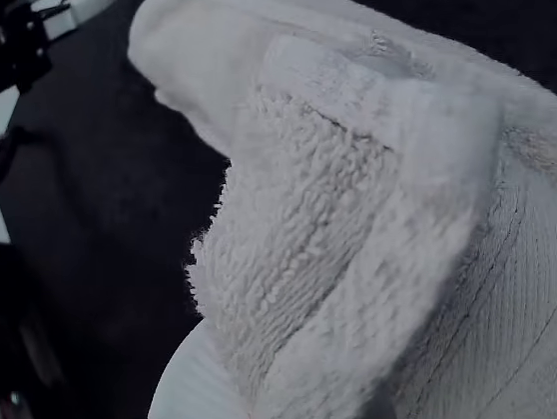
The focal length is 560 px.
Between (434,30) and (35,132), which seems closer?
(434,30)

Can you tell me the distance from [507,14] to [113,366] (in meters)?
0.307

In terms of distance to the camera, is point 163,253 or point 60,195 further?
point 60,195

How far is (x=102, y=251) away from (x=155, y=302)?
0.238 feet

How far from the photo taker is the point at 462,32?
205 mm

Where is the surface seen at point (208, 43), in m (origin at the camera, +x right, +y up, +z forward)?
(-0.034, 0.082, 0.260)

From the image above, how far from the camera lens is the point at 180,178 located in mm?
312

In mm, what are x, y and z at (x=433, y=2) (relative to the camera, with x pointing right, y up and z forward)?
(68, 90, 215)

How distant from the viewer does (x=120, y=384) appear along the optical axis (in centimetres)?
32.9

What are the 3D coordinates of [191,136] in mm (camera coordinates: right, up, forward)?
(-50, 42, 311)

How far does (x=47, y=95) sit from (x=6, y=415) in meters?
0.294

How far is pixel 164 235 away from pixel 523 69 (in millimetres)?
217

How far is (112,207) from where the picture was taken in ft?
1.176

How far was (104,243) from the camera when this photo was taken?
1.178 ft

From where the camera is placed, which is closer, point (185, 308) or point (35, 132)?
point (185, 308)

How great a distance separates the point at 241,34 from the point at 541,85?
0.139 meters

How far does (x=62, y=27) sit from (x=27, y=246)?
23.1 centimetres

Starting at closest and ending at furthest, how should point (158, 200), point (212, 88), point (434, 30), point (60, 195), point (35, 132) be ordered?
point (434, 30), point (212, 88), point (158, 200), point (60, 195), point (35, 132)

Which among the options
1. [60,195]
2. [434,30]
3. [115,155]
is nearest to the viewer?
[434,30]

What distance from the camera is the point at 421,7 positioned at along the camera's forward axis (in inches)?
8.62

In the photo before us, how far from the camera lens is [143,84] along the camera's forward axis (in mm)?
355

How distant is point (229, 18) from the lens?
0.253m

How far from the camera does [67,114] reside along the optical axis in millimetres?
432
